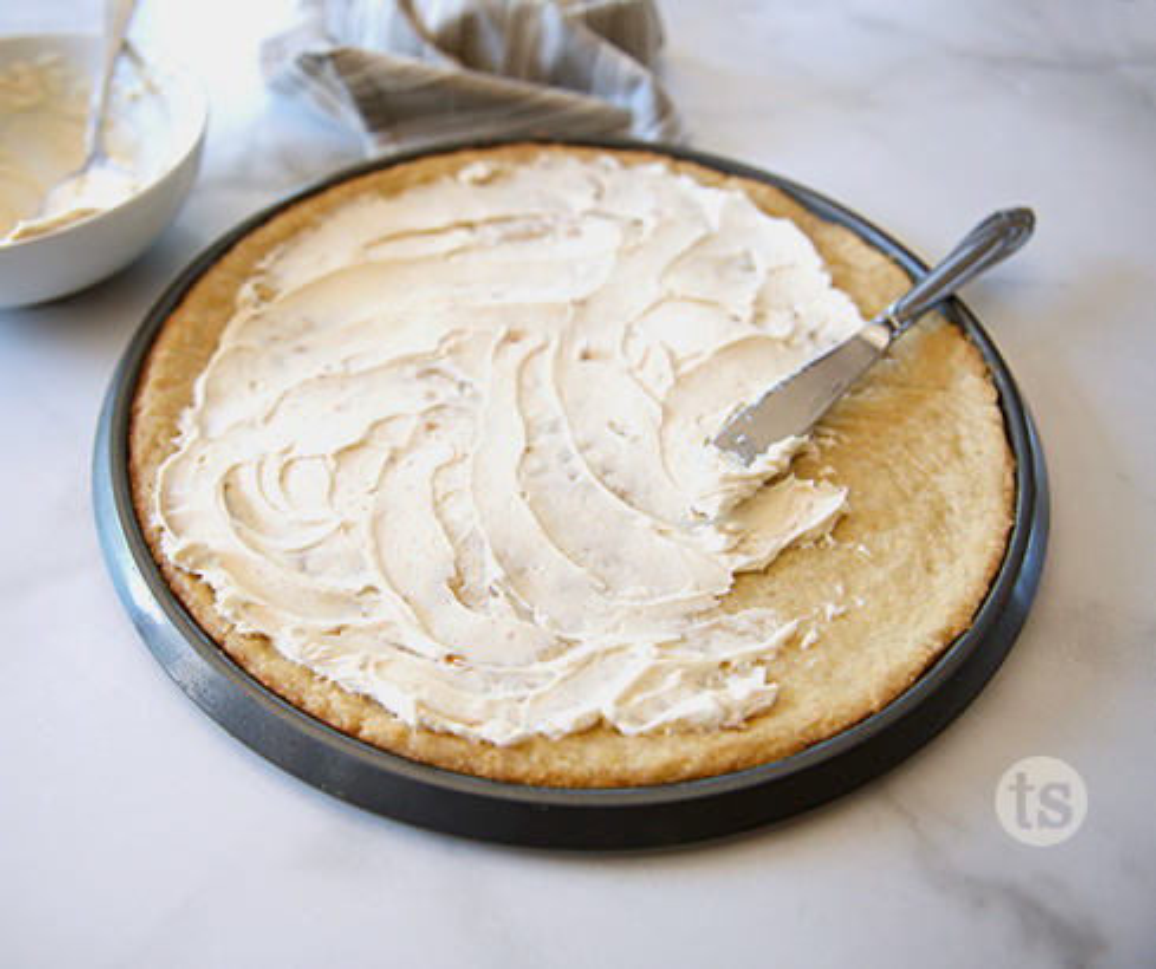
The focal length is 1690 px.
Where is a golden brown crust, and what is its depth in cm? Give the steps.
Location: (868, 556)
Edges: (131, 478), (1003, 549)
Apparent size = sqrt((1003 - 131)^2 + (549 - 478)^2) = 875 px
Actual size ≈ 30.8 cm
Depth = focal length * actual size / apparent size = 1690 * 30.8 / 875 = 59.5 cm
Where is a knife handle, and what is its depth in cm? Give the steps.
Location: (963, 265)
Edges: (885, 324), (1031, 211)
Apparent size = sqrt((1031 - 885)^2 + (324 - 211)^2) = 185 px
Actual size ≈ 7.4 cm
Depth = focal length * actual size / apparent size = 1690 * 7.4 / 185 = 67.6 cm
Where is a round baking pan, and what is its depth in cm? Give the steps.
Location: (549, 802)
Edges: (138, 625), (1003, 653)
Apparent size = sqrt((1003 - 138)^2 + (653 - 625)^2) = 865 px
Actual size ≈ 27.5 cm
Depth = focal length * actual size / apparent size = 1690 * 27.5 / 865 = 53.7 cm
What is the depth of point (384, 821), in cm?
53.8
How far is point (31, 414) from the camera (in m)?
0.653
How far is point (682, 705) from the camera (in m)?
0.546
